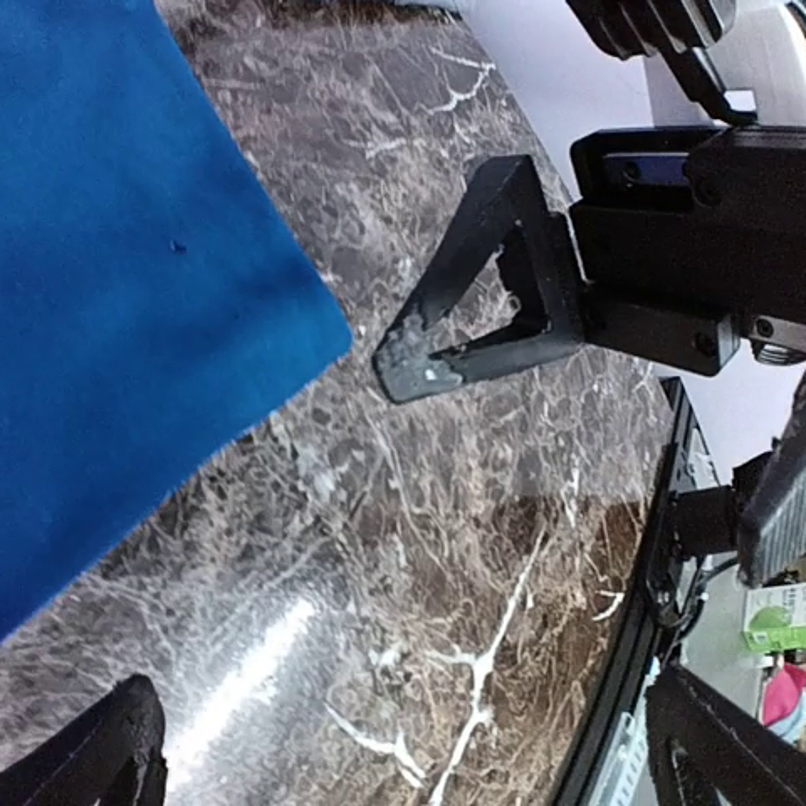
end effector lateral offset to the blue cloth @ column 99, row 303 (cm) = left 9
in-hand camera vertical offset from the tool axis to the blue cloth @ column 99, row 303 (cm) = up 5
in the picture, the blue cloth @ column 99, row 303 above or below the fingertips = above
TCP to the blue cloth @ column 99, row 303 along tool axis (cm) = 10
